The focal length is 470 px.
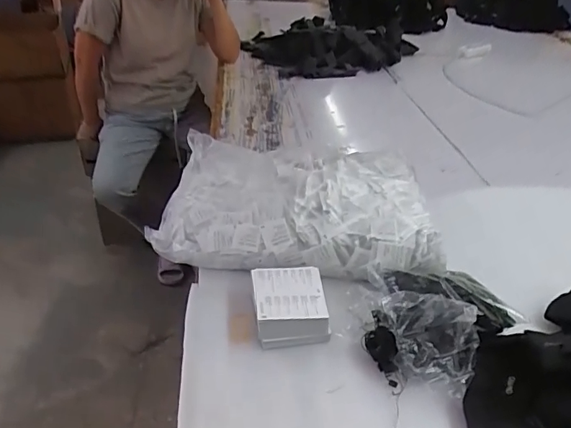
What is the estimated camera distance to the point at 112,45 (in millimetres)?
1443

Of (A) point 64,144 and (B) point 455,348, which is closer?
(B) point 455,348

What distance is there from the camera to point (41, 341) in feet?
5.62

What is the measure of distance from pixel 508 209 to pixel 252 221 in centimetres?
57.2

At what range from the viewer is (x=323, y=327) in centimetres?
60.5

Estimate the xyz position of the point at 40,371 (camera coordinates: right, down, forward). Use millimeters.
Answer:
(-843, 544, 1649)

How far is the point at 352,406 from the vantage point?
1.779 feet

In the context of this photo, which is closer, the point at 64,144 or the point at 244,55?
the point at 244,55

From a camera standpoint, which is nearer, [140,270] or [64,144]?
[140,270]

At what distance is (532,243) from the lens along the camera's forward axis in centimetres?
100.7

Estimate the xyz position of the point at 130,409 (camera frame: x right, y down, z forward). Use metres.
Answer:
(-0.483, 0.612, 1.489)

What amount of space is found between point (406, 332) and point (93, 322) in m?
1.42

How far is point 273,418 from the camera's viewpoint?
1.725ft

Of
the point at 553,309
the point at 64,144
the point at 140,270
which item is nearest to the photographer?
the point at 553,309

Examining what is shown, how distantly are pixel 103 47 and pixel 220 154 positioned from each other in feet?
2.66

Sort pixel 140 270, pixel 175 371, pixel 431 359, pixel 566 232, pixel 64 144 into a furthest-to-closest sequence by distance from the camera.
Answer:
pixel 64 144, pixel 140 270, pixel 175 371, pixel 566 232, pixel 431 359

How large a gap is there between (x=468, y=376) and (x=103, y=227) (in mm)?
1651

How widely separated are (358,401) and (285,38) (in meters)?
1.56

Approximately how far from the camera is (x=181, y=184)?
0.83m

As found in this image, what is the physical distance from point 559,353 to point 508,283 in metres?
0.60

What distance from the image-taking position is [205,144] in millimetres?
935

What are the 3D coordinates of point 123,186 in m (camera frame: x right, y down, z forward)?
(-0.535, -0.092, 1.580)

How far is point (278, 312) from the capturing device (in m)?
0.59
